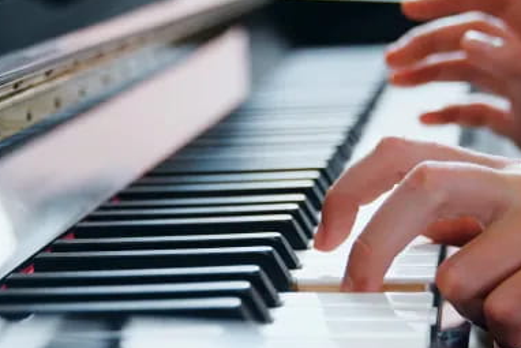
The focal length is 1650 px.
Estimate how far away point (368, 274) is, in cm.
52.9
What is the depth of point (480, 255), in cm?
51.1
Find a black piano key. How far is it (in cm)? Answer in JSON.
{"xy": [132, 295], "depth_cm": 52.7}
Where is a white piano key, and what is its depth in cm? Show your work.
Pixel: (349, 309)
Opposite edges: (273, 310), (435, 311)
Size in the image = √((435 − 273)² + (311 − 310)²) = 162 px
Actual size ≈ 5.2 cm
Depth = focal length × actual size ÷ size in the image = 1650 × 5.2 ÷ 162 = 53.0 cm
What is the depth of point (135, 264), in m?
0.56
